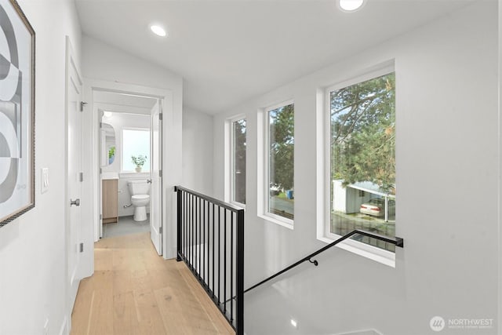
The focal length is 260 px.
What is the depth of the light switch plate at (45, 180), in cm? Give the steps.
Endpoints: (44, 167), (44, 192)
Real size ≈ 12.1 cm
Apparent size = 192 - 167 = 25 px
Depth = focal length × real size / apparent size = 260 × 12.1 / 25 = 125.8 cm
